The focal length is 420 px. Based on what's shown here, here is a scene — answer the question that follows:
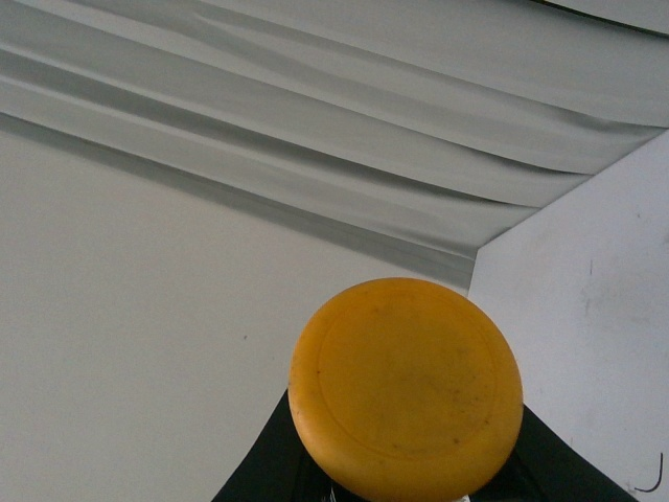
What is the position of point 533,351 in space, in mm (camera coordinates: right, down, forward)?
(272, 131, 567)

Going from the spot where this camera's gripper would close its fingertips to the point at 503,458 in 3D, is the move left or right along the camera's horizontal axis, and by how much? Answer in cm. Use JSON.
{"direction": "right", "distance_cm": 1.7}

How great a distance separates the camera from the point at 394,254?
0.856 metres

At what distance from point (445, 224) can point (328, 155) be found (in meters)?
0.275

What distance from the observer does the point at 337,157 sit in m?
0.626

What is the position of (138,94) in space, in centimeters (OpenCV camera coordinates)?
(-27.9, -22.9, 58.7)

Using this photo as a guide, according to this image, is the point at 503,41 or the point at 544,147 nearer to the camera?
the point at 503,41

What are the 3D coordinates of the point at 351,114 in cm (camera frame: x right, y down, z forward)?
(2.1, -17.6, 51.7)

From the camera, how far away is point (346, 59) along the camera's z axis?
428mm

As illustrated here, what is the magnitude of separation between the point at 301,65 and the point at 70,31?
0.291 metres

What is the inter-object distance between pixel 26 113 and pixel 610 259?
0.938 meters

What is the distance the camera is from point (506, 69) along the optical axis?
383mm

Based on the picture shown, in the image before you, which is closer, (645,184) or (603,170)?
(645,184)

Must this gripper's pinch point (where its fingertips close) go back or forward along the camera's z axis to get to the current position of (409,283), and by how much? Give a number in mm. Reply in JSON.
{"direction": "back", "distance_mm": 27}

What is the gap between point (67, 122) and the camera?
0.730m

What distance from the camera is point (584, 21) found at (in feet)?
1.083

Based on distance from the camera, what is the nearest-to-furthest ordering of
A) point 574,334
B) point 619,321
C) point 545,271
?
point 619,321 < point 574,334 < point 545,271

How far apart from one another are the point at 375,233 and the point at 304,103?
1.297 ft

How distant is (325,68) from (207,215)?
0.466m

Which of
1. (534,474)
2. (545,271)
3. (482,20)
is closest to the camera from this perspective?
(534,474)

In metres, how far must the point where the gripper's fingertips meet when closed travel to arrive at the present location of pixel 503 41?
0.358

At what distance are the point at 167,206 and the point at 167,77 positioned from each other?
13.32 inches

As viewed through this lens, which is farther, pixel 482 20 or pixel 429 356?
pixel 482 20

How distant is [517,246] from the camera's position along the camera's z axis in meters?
0.695

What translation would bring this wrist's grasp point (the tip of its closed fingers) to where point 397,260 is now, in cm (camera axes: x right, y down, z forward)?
(12.0, -1.2, 75.2)

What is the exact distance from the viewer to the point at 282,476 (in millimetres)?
61

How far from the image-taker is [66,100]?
0.655 meters
